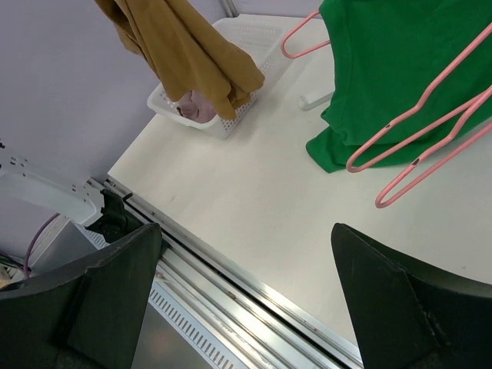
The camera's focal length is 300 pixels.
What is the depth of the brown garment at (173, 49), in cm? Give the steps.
Physical span ≈ 12.5 cm
Edges: (154, 71), (202, 17)
Span in the image = √((202 - 154)² + (71 - 17)²) = 72 px
Distance = focal length × physical span / span in the image = 300 × 12.5 / 72 = 52.1 cm
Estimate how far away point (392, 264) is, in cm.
9.0
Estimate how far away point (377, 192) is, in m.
0.56
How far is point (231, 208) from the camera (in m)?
0.66
